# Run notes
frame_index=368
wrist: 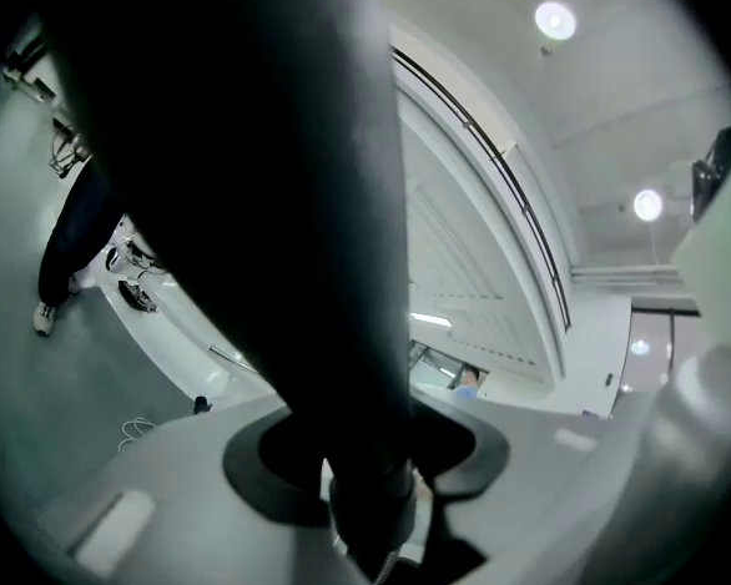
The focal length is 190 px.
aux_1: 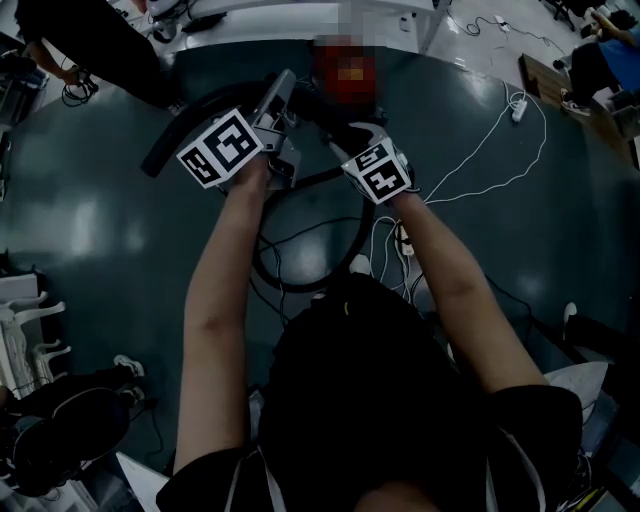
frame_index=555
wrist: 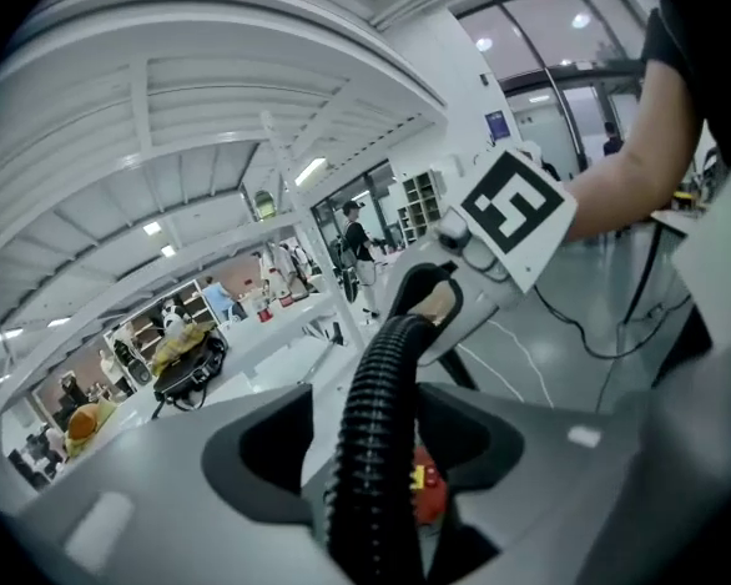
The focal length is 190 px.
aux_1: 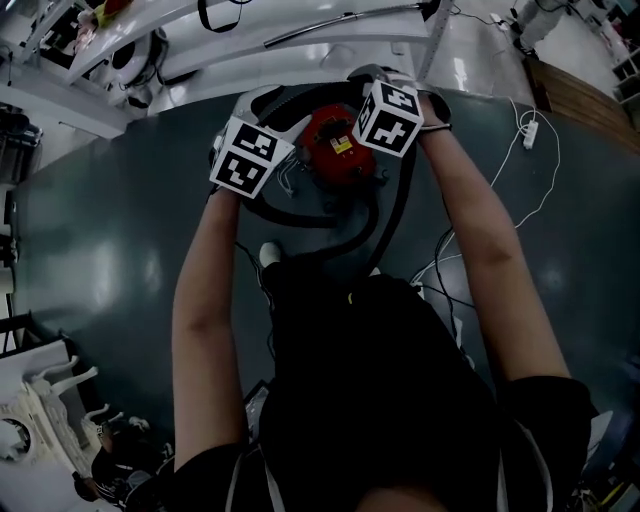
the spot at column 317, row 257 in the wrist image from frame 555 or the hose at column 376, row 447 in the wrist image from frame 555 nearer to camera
the hose at column 376, row 447 in the wrist image from frame 555
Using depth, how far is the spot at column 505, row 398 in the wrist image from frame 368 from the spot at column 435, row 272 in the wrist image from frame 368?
approximately 8.6 feet
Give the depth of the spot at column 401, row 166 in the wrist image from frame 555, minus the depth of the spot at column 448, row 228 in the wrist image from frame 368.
3.8 feet
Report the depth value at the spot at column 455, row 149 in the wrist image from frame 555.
approximately 8.2 feet
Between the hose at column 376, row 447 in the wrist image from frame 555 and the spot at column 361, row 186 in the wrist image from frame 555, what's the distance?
approximately 16.6 feet
